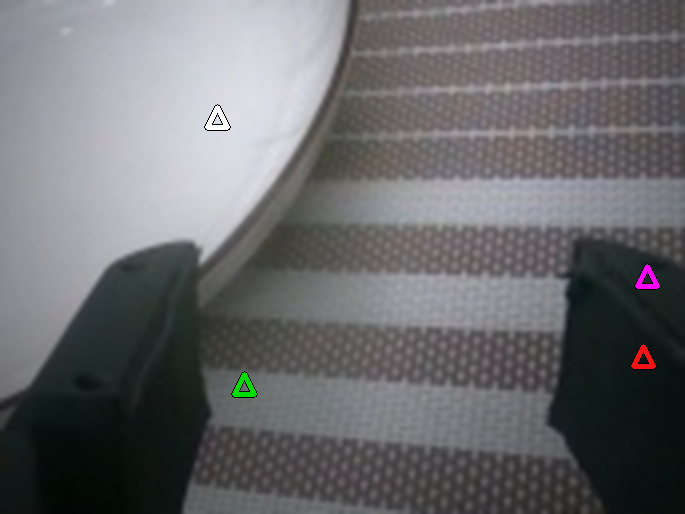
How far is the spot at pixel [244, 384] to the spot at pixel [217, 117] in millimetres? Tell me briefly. About 68 mm, straight-line.
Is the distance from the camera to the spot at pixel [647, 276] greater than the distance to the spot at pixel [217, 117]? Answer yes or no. No.
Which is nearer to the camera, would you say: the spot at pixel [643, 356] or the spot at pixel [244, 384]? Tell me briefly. The spot at pixel [643, 356] is the nearer one.
